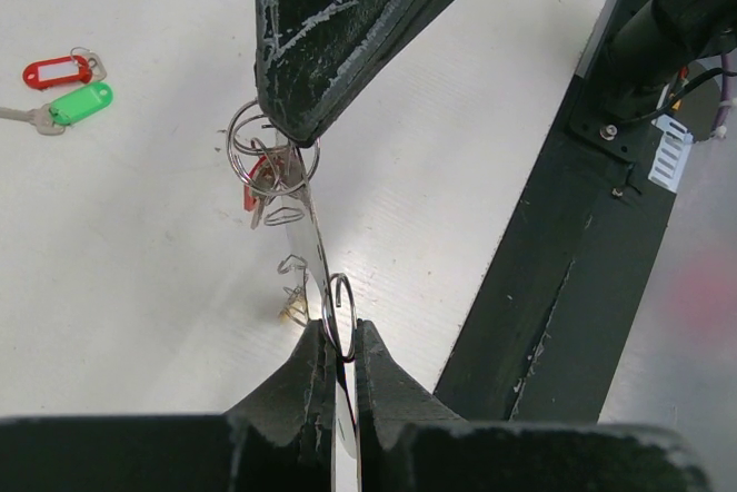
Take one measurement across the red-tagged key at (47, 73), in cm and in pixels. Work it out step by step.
True span ≈ 4.9 cm
Edge pixels: (23, 77), (89, 67)
Apparent span = sqrt((89 - 23)^2 + (77 - 67)^2) = 67 px
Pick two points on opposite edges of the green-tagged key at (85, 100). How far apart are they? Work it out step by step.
True span ≈ 4.6 cm
Edge pixels: (53, 116), (111, 89)
Apparent span = sqrt((111 - 53)^2 + (116 - 89)^2) = 64 px
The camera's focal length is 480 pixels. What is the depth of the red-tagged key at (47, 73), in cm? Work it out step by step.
Distance = focal length * true span / apparent span = 480 * 4.9 / 67 = 35.1 cm
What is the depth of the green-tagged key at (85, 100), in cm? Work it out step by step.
Distance = focal length * true span / apparent span = 480 * 4.6 / 64 = 34.5 cm
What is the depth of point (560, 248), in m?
0.40
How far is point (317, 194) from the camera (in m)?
0.38
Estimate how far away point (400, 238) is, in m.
0.38
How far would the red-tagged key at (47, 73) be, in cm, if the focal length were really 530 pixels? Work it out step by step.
Distance = focal length * true span / apparent span = 530 * 4.9 / 67 = 38.8 cm
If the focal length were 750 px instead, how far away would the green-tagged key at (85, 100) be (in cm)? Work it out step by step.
Distance = focal length * true span / apparent span = 750 * 4.6 / 64 = 53.9 cm
